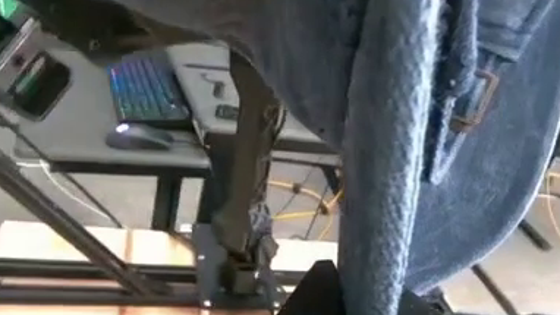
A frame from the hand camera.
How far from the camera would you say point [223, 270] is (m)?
0.731 m.
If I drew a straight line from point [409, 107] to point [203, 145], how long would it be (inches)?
38.7 in.
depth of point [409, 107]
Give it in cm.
7.1 cm.
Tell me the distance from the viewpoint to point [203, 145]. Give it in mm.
1036 mm.
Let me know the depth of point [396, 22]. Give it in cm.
6.9 cm.
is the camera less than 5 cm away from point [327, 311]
No.
